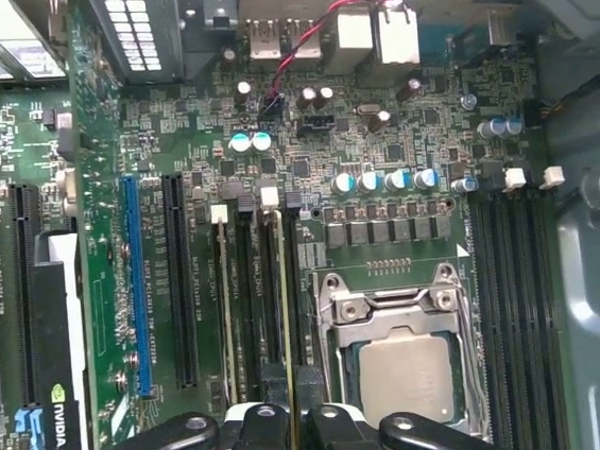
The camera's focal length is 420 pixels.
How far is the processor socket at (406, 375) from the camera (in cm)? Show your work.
Physical span ≈ 4.4 cm
Opposite edges: (359, 380), (453, 372)
Span in pixels = sqrt((453 - 359)^2 + (380 - 372)^2) = 94 px
Depth = focal length * physical span / span in pixels = 420 * 4.4 / 94 = 19.7 cm
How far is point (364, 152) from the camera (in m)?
0.199
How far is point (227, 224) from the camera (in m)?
0.184
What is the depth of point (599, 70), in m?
0.180
